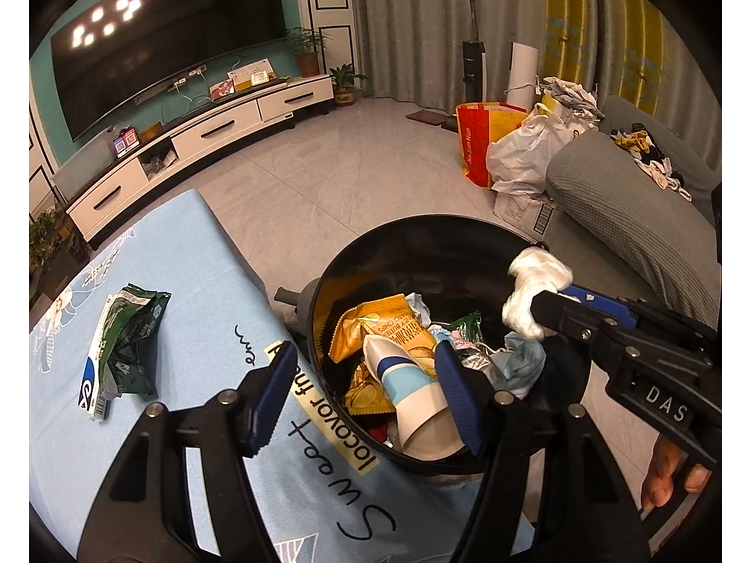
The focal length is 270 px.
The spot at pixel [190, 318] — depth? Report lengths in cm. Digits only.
20.0

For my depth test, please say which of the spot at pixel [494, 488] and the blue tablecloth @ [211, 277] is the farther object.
blue tablecloth @ [211, 277]

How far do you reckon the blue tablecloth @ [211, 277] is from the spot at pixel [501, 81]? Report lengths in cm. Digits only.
191.3

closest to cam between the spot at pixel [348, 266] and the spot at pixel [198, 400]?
spot at pixel [198, 400]

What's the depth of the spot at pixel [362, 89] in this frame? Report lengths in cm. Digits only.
203.2

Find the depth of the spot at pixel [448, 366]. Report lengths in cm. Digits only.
9.8

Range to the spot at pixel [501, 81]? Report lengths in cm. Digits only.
120.2

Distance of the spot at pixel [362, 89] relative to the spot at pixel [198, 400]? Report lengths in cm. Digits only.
264.4

